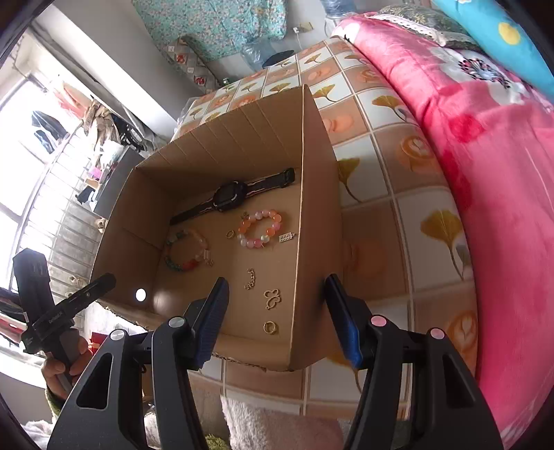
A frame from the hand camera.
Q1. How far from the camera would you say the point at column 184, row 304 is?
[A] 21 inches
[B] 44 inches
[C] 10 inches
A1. C

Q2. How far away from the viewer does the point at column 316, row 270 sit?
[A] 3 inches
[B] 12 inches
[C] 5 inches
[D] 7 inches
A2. C

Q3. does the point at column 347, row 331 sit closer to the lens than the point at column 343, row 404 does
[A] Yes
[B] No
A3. A

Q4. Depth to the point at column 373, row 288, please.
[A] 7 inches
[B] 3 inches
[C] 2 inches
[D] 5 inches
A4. A

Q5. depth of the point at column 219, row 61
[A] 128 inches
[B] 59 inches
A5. B

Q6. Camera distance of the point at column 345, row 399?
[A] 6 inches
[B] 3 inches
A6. A

